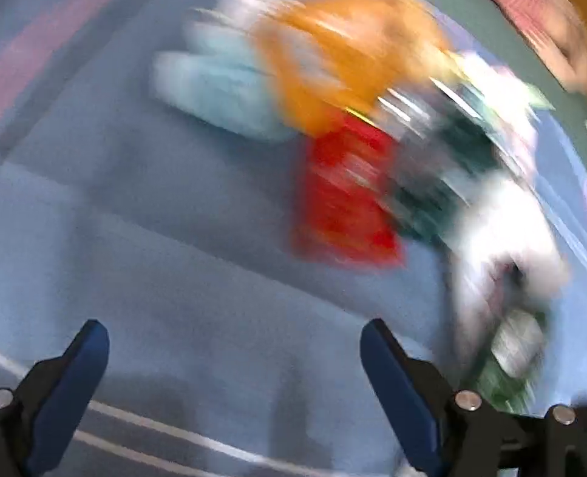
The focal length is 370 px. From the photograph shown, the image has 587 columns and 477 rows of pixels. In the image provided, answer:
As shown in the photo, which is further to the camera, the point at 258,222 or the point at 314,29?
the point at 258,222

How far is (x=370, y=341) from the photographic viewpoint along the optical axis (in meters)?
0.109

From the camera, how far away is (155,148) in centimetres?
16.7

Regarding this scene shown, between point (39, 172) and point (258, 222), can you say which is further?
point (258, 222)

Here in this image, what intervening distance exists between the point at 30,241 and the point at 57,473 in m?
0.096

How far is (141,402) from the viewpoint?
126 millimetres

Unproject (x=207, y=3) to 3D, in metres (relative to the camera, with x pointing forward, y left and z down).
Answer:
(0.222, 0.055, -0.168)

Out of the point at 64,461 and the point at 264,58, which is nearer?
the point at 64,461

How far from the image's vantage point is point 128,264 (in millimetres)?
143

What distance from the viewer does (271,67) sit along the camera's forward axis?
150 millimetres

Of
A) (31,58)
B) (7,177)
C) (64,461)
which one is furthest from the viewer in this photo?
(31,58)

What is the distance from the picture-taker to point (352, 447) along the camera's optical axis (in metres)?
0.162

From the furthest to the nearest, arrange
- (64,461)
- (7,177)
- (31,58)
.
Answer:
(31,58), (7,177), (64,461)

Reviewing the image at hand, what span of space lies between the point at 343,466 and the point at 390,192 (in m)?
0.136

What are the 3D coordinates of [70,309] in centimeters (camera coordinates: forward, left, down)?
(12.4, 8.6, 2.9)

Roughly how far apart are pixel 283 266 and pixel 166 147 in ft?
0.266

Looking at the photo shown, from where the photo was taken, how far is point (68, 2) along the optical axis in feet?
0.548

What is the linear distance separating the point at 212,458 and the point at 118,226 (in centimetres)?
10.6

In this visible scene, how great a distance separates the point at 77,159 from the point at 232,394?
0.408 feet

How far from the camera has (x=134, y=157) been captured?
0.160 metres

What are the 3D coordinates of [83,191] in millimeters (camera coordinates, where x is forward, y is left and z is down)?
(143, 91, -20)

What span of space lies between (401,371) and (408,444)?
19 millimetres

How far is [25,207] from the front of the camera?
127mm
